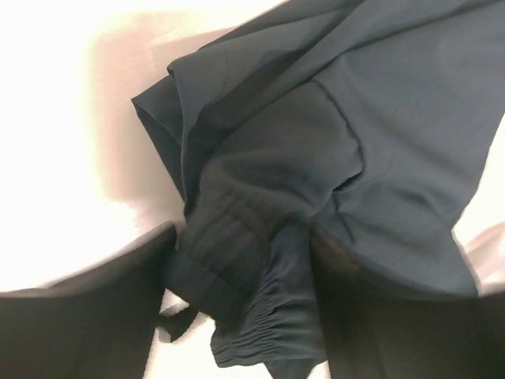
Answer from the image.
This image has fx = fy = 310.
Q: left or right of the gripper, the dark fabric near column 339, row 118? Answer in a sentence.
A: Compared with the jaws, the dark fabric near column 339, row 118 is off to the right.
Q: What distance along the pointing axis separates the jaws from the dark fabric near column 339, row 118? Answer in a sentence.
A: Along the gripper's pointing direction, the dark fabric near column 339, row 118 lies ahead of the fingertips by 4.1 cm.
